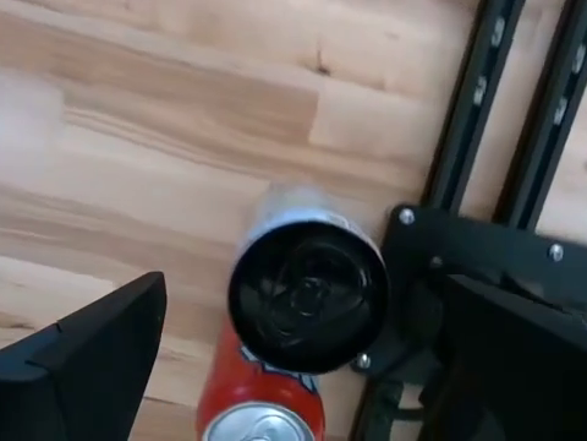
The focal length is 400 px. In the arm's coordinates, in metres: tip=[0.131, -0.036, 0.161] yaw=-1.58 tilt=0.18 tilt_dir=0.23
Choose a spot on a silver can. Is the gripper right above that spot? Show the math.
Silver can: at (307, 294)
Where the gripper would land: (311, 264)
Gap right in the image: about -0.001 m
Gap up in the image: about -0.010 m
Image right, in the arm's axes = (cos(yaw), sin(yaw)) = (cos(-1.58), sin(-1.58)) = (-0.009, -1.000)
Image up, in the arm's axes = (-sin(yaw), cos(yaw)) = (1.000, -0.009)
Move = gap right * image right + gap up * image up = -0.001 * (-0.009, -1.000) + (-0.010) * (1.000, -0.009) = (-0.010, 0.001) m
Goal = tip + move = (0.131, -0.036) + (-0.010, 0.001) = (0.121, -0.035) m
Distance to move = sqrt((-0.010)^2 + 0.001^2) = 0.010 m
Lined up (within 0.02 m)? 0.010 < 0.02, so yes
